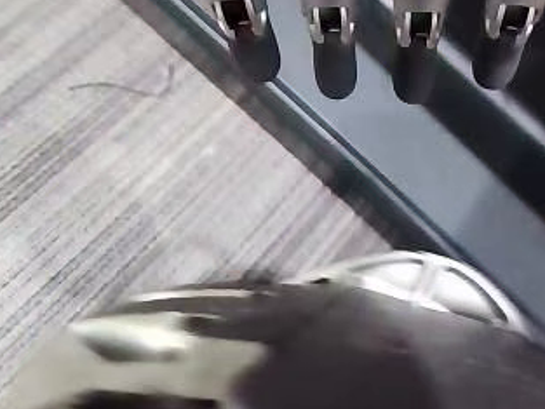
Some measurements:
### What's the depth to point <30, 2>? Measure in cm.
67.1 cm

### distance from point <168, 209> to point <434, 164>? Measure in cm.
30.2 cm

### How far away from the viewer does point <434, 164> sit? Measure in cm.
53.9 cm

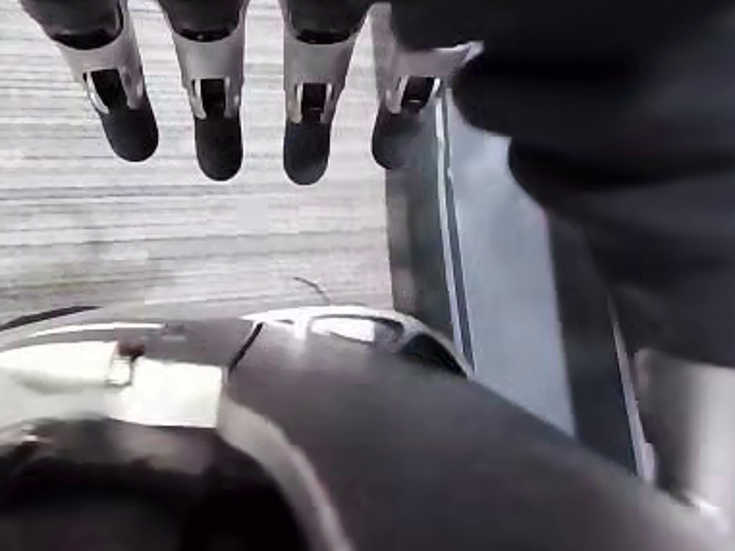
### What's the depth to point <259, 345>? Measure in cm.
11.6 cm

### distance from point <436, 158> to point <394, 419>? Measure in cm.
48.1 cm

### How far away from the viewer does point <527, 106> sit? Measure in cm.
7.3 cm

